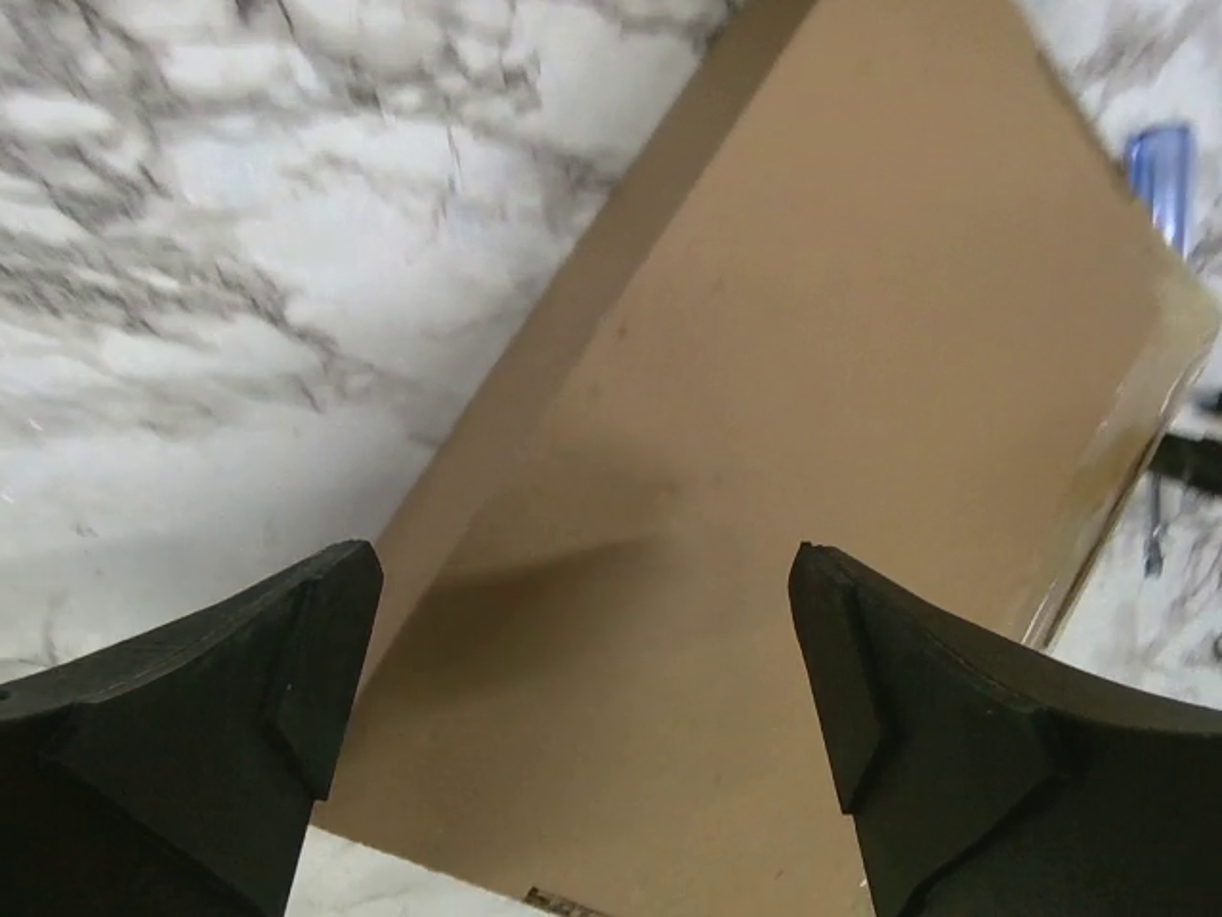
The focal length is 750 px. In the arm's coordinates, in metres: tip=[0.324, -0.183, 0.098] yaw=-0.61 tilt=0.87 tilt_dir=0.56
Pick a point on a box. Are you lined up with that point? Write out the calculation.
Box: pixel (871, 316)
Spot straight below the gripper: (557, 548)
Offset right in the image ≈ 0.083 m
Offset up in the image ≈ 0.053 m
Image right, in the arm's axes = (cos(yaw), sin(yaw)) = (cos(-0.61), sin(-0.61)) = (0.820, -0.573)
Image up, in the arm's axes = (-sin(yaw), cos(yaw)) = (0.573, 0.820)
Move = offset right × image right + offset up × image up = 0.083 × (0.820, -0.573) + 0.053 × (0.573, 0.820) = (0.098, -0.004) m
Target = tip + move = (0.324, -0.183) + (0.098, -0.004) = (0.422, -0.187) m
Distance to move = √(0.098² + (-0.004)²) = 0.098 m
Lined up (within 0.02 m)? 0.098 ≥ 0.02, so no
